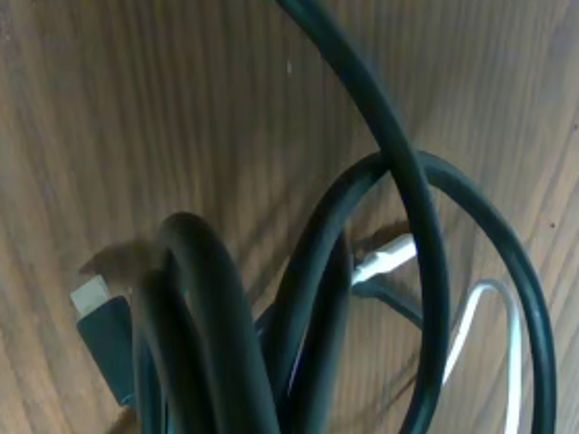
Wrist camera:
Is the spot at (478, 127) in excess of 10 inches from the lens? No.
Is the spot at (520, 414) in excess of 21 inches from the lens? No.
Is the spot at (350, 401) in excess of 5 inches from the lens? Yes.
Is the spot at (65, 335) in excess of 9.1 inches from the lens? No.
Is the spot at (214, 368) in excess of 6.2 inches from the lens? No.
